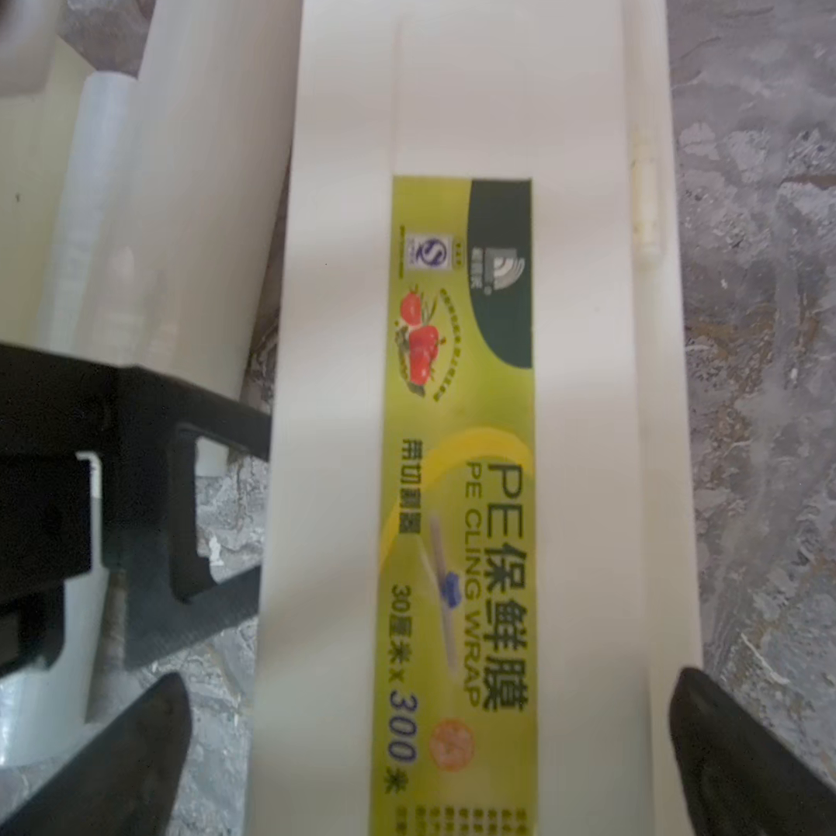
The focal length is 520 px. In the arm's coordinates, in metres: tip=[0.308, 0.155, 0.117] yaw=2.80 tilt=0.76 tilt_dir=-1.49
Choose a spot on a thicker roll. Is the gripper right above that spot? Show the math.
Thicker roll: at (212, 148)
Where the gripper would land: (452, 692)
Offset right in the picture: about -0.119 m
Offset up in the picture: about 0.171 m
Picture right, in the arm's axes = (cos(yaw), sin(yaw)) = (cos(2.80), sin(2.80)) = (-0.942, 0.335)
Picture up, in the arm's axes = (-sin(yaw), cos(yaw)) = (-0.335, -0.942)
Move = offset right * picture right + offset up * picture up = -0.119 * (-0.942, 0.335) + 0.171 * (-0.335, -0.942) = (0.055, -0.201) m
Goal = tip + move = (0.308, 0.155) + (0.055, -0.201) = (0.363, -0.046) m
Length of the move = sqrt(0.055^2 + (-0.201)^2) = 0.208 m
Lined up (within 0.02 m)? 0.208 >= 0.02, so no
